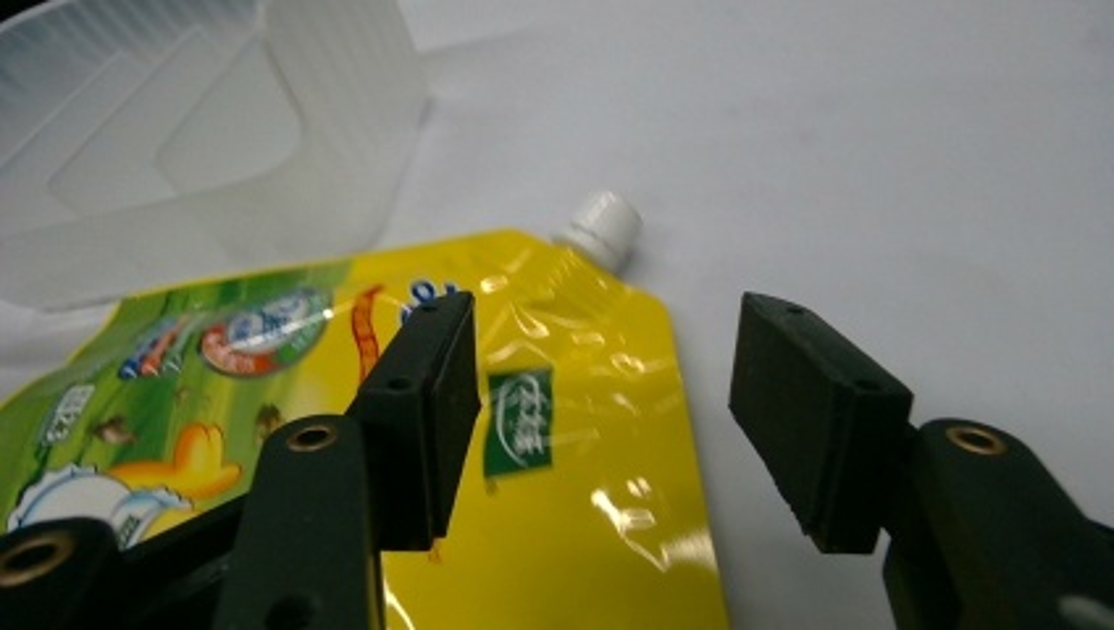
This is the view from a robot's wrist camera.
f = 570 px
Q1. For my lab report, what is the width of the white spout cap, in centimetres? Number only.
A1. 2.2

